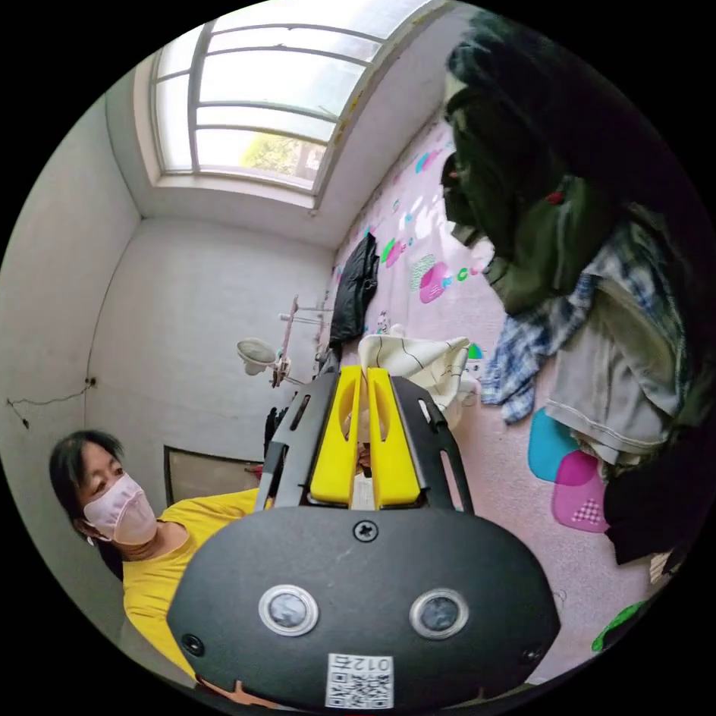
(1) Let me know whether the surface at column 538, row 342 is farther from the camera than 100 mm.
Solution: Yes.
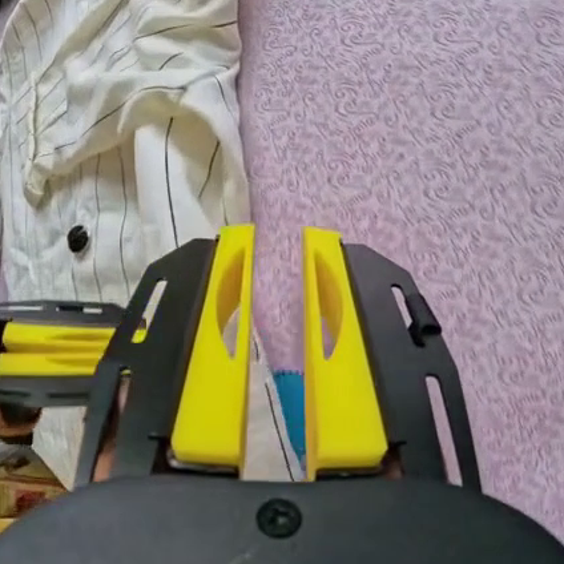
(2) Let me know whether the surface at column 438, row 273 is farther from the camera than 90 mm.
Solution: Yes.
